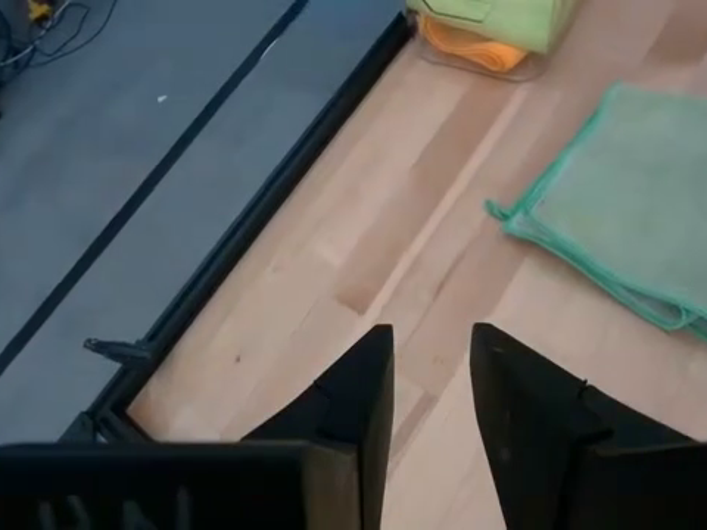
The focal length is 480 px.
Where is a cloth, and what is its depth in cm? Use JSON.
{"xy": [497, 56], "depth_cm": 47.4}
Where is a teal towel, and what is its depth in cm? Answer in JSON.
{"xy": [681, 167], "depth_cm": 39.8}
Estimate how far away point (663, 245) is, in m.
0.366
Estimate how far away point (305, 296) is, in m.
0.439
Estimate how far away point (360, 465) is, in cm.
6.1
